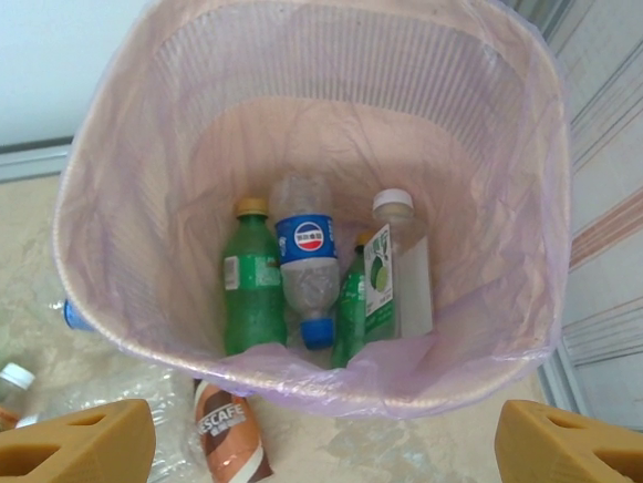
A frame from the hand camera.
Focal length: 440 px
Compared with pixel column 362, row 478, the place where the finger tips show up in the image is higher.
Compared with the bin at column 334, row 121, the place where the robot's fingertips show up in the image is lower.
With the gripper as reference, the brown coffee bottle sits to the left.
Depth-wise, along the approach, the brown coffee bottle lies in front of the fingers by 213 mm.
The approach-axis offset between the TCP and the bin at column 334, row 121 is 319 mm.
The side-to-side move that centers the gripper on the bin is 7 mm right.
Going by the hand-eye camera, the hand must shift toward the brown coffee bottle down.
